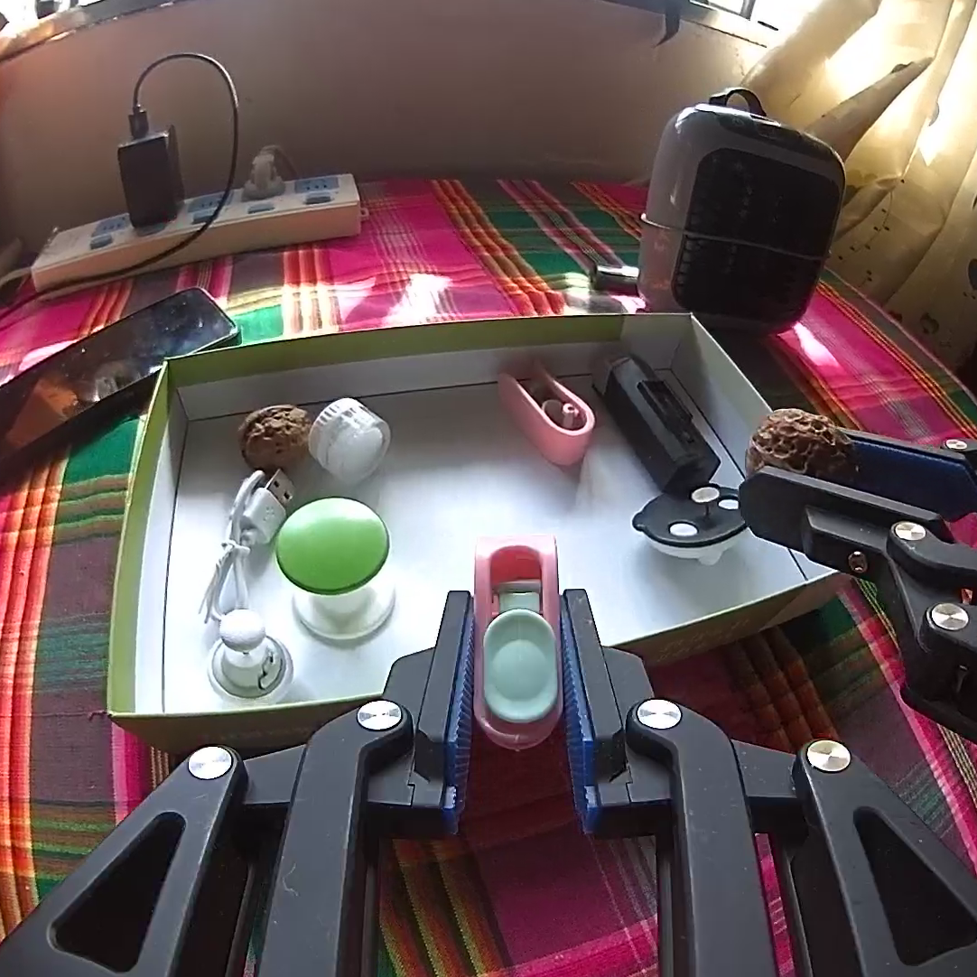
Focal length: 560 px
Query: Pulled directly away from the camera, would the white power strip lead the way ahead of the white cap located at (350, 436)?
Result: yes
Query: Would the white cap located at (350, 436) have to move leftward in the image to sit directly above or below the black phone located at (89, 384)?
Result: yes
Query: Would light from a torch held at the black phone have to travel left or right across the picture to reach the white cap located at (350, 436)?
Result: right
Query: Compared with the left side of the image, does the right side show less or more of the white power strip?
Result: less
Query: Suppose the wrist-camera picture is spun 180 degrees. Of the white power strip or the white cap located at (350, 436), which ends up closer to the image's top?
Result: the white cap
